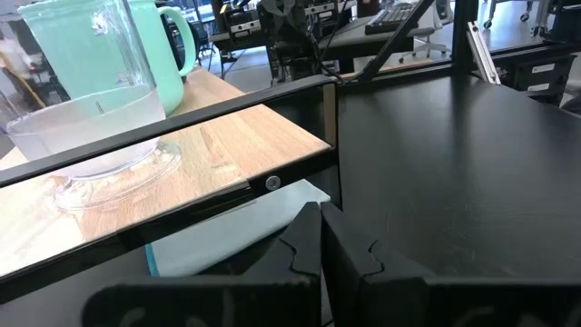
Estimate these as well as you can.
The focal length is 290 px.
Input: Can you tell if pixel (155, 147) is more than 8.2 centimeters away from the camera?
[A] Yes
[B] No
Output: A
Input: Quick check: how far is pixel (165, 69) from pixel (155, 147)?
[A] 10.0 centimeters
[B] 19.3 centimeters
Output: A
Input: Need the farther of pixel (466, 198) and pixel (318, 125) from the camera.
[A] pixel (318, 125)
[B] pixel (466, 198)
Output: A
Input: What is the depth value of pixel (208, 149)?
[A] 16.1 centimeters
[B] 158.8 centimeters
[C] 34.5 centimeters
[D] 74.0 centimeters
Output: A
